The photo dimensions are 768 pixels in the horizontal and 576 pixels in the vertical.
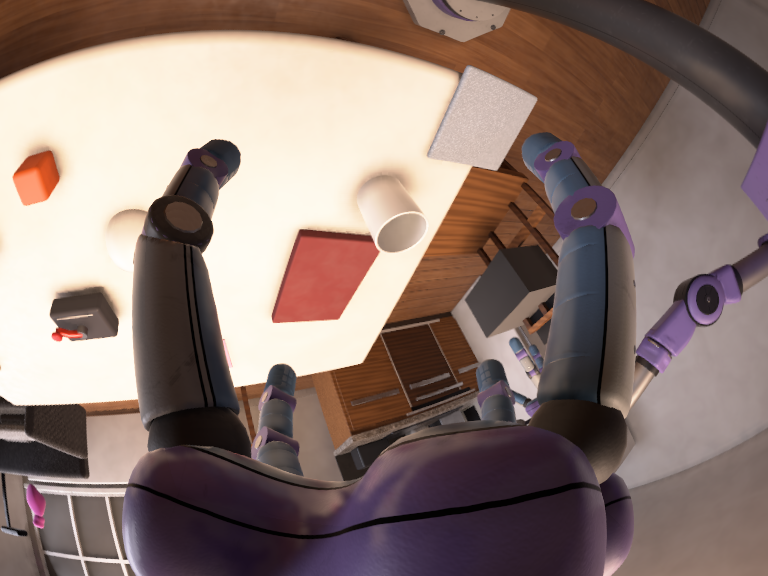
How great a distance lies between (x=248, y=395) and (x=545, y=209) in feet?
10.839

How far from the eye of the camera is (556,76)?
3.861 feet

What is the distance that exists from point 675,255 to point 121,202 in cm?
308.5

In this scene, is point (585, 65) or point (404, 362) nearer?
point (585, 65)

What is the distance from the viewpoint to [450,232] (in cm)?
122.9

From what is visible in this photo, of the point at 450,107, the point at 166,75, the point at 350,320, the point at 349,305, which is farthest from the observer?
the point at 350,320

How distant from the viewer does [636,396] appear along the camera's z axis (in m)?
0.422

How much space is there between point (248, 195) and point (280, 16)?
0.796m

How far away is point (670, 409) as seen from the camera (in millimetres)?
1688

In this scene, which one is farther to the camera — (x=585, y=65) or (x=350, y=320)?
(x=585, y=65)

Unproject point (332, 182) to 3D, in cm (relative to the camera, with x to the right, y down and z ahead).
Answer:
(-8.4, -17.2, 47.3)

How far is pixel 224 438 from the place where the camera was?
0.048m

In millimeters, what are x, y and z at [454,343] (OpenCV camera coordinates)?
(678, 534, 2847)

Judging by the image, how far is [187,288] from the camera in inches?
2.41

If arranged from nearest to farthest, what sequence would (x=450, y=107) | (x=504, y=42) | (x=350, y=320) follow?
(x=450, y=107)
(x=350, y=320)
(x=504, y=42)

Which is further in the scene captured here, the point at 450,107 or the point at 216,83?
the point at 450,107

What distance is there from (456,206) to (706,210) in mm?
2258

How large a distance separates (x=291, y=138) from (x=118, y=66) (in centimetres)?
26.8

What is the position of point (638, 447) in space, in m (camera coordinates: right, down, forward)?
(2.466, 1.546, 1.931)

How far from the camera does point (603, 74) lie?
1.200m

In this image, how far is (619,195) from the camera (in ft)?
6.795

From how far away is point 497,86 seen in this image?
15.68 inches

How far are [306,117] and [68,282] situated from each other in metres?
0.546
